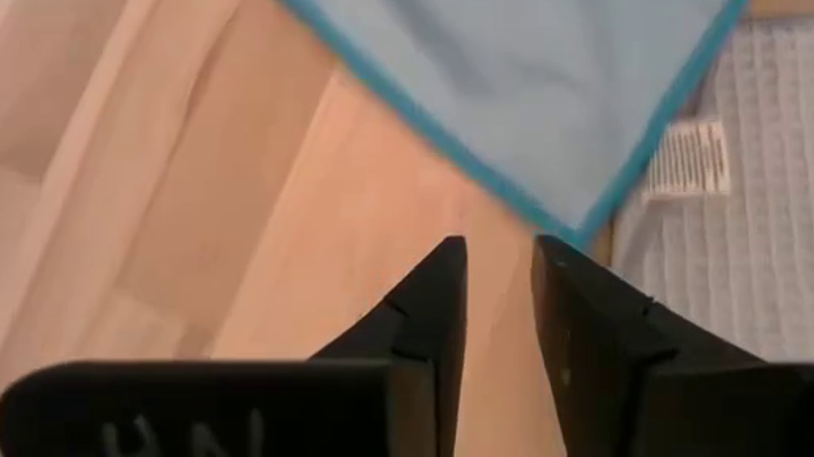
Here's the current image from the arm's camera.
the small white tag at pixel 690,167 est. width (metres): 0.027
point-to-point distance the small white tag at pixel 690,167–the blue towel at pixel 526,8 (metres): 0.084
